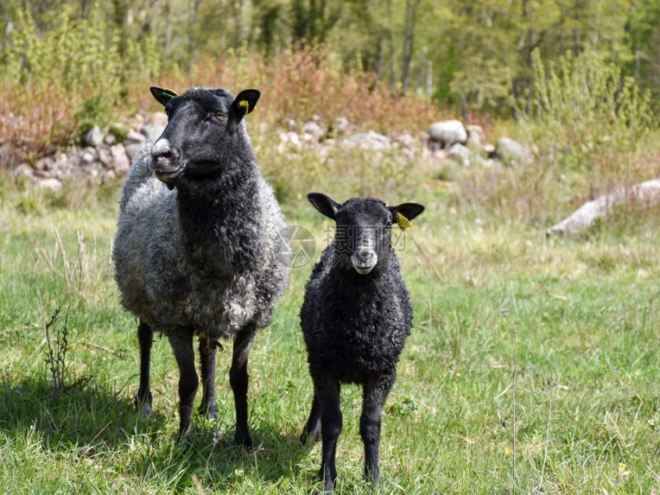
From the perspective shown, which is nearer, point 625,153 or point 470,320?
point 470,320

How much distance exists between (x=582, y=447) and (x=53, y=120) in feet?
36.2

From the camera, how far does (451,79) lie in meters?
35.6

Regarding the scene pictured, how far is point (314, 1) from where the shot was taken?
2955cm

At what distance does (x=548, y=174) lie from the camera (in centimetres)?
1087

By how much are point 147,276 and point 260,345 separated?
1.58m

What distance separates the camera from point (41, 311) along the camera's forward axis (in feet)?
16.1

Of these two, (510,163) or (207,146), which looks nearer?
(207,146)

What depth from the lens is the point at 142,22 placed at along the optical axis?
2159 cm

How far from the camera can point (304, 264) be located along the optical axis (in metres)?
6.81

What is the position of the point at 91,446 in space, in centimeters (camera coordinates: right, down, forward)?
(-128, 106, 328)

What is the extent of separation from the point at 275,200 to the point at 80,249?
2093 mm

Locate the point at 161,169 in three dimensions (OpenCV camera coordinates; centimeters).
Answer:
(-81, -37, 295)

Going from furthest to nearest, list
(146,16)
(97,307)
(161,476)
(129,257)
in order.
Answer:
(146,16)
(97,307)
(129,257)
(161,476)

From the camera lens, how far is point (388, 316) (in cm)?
322

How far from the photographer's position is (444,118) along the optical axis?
17887 mm

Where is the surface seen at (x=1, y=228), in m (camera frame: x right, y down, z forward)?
(-4.19, -0.24, 7.84)

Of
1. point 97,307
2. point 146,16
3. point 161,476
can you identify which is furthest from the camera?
point 146,16

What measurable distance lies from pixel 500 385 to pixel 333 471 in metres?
1.73

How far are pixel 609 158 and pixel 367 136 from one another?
4.63m

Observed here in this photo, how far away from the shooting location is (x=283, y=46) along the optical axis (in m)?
30.3

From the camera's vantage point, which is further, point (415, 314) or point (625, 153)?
point (625, 153)

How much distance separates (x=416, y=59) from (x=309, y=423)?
4300 centimetres
